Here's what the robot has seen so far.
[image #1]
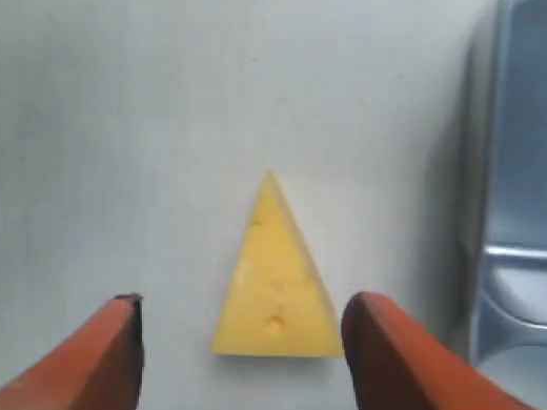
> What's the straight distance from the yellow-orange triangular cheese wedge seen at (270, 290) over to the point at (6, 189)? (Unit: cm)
approx. 12.3 cm
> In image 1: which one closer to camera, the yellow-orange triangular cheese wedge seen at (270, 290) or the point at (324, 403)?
the yellow-orange triangular cheese wedge seen at (270, 290)
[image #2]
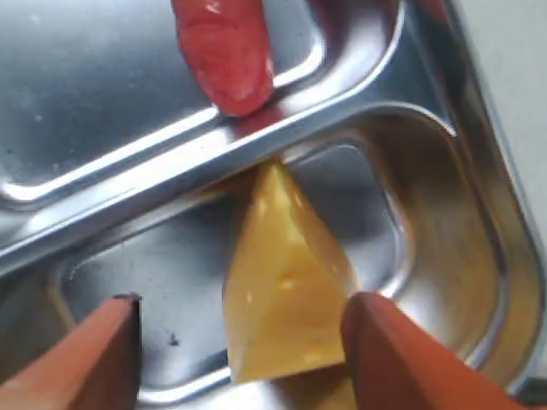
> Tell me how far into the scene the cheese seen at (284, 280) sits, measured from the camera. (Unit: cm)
approx. 13.6 cm
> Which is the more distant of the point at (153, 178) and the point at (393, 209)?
the point at (393, 209)
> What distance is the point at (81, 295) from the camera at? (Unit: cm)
approx. 17.8 cm
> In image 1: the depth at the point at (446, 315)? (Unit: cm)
approx. 21.9 cm
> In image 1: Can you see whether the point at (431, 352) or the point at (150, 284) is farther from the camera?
the point at (150, 284)
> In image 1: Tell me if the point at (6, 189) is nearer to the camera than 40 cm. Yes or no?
yes
